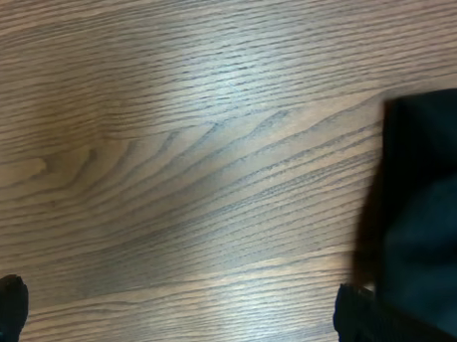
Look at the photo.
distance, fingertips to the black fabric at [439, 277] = 24.9 cm.
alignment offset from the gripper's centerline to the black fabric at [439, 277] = 19.6 cm to the right / 10.2 cm down.
